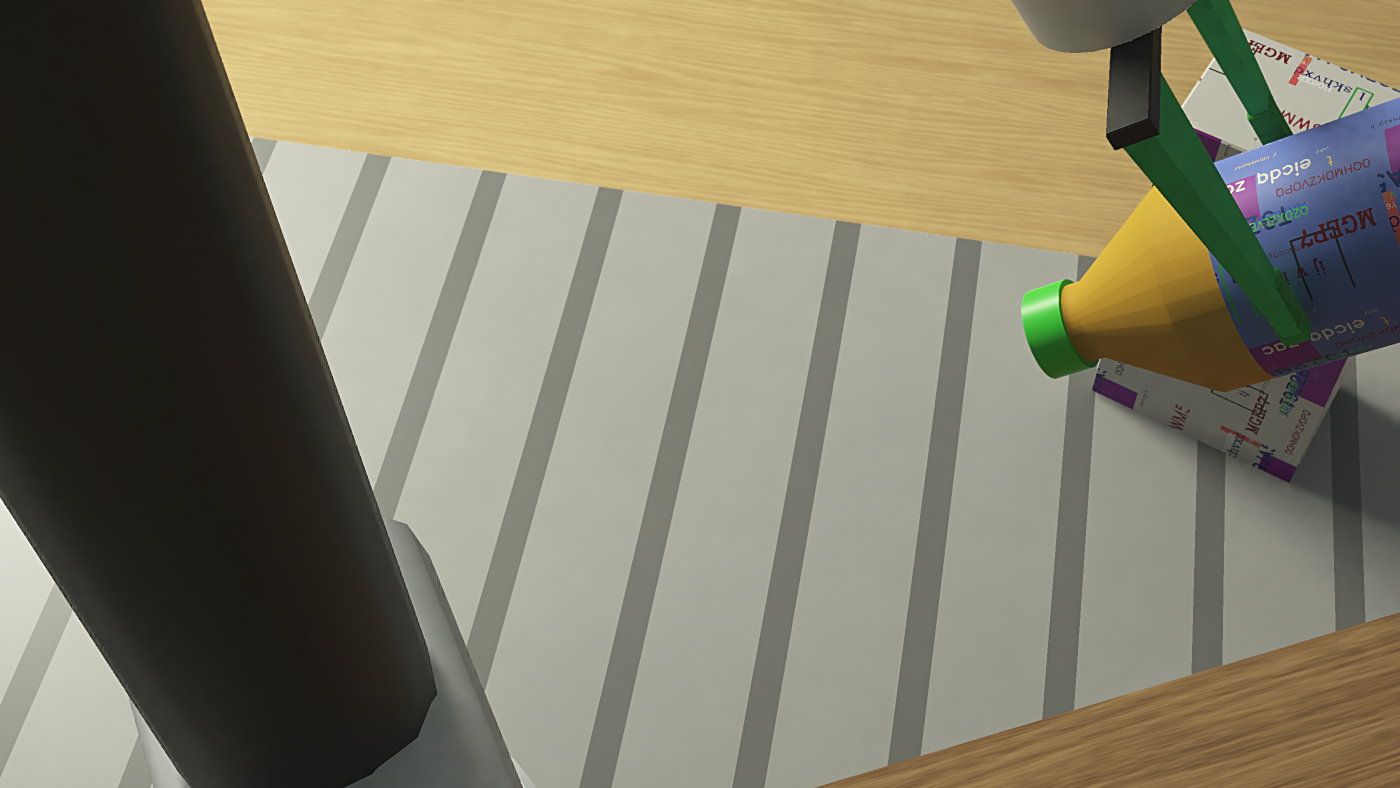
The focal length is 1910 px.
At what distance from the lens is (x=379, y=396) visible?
816 millimetres

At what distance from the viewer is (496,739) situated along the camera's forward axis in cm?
56.2

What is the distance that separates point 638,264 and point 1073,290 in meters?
0.294

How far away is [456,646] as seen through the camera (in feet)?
1.883

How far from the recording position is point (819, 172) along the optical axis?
5.752ft

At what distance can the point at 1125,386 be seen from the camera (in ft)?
2.657

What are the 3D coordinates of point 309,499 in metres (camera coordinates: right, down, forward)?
(-0.087, 0.023, 0.425)

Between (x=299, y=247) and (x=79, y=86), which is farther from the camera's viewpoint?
(x=299, y=247)

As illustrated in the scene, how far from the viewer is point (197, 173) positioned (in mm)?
342

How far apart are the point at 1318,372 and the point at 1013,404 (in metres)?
0.132

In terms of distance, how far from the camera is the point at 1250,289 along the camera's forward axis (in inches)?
20.84

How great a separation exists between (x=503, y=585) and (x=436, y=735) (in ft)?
0.745

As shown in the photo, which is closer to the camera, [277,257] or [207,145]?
[207,145]

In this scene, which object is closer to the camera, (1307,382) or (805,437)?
(1307,382)

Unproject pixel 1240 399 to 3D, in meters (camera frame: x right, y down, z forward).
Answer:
(0.220, 0.002, 0.777)

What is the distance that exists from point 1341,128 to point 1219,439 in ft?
0.874

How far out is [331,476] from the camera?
1.422 ft
